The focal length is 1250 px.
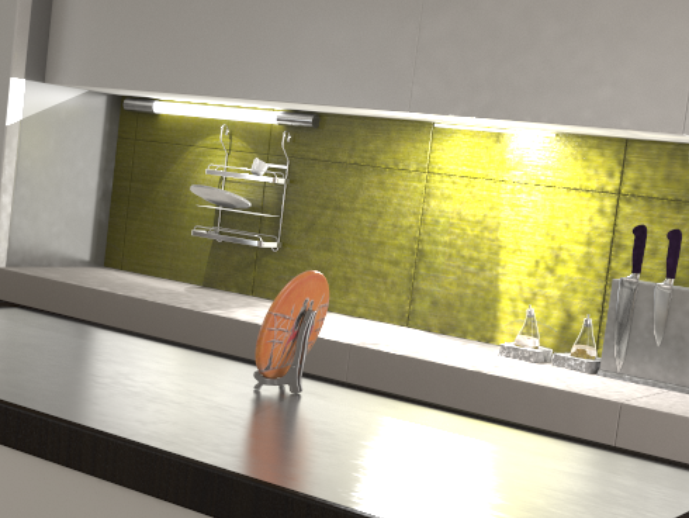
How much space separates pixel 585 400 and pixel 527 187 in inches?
29.1

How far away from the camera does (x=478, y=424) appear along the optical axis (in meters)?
1.88

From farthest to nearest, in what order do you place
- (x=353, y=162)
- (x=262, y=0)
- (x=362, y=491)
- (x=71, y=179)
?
1. (x=71, y=179)
2. (x=353, y=162)
3. (x=262, y=0)
4. (x=362, y=491)

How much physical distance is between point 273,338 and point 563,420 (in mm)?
947

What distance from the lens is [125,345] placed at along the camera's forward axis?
85.7 inches

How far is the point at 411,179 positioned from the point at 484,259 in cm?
30

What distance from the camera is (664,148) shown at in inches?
117

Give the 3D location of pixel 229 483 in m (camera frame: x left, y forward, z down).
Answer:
(0.13, 1.37, 0.25)

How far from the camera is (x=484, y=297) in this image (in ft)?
10.6

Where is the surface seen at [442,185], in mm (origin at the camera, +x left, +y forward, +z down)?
(-252, 3288, -192)

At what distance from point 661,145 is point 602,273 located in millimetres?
330

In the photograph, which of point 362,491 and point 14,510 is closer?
point 362,491

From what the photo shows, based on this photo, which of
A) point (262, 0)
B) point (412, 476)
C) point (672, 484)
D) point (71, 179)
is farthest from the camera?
point (71, 179)

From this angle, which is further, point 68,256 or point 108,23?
point 68,256

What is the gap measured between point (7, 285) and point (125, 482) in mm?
2191

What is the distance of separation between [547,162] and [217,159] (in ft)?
3.42

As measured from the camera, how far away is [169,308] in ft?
10.4

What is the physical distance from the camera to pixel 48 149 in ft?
12.0

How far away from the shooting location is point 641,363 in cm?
285

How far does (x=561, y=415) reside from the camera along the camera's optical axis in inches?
103

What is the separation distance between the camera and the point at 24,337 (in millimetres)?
2124

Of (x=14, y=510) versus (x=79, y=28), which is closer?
(x=14, y=510)

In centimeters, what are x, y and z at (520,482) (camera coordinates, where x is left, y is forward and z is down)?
(-21, 154, 27)
